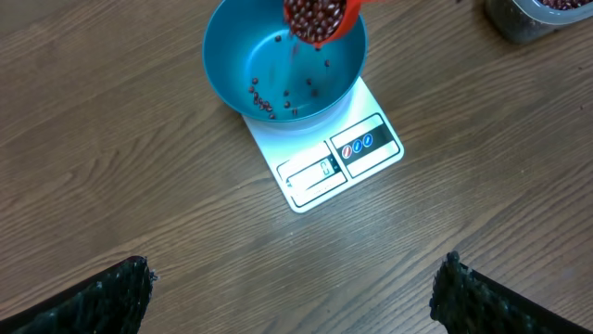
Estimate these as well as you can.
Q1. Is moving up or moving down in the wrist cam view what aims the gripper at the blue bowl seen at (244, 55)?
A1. up

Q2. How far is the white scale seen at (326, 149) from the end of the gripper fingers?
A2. ~10.7 inches

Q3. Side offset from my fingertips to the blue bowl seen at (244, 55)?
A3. left: 2.5 inches

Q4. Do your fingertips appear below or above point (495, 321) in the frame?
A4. above

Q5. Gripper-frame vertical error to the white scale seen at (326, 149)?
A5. down: 2.6 inches

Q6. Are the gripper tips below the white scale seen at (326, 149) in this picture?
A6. yes

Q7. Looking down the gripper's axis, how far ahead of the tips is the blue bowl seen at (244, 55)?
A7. ~12.3 inches

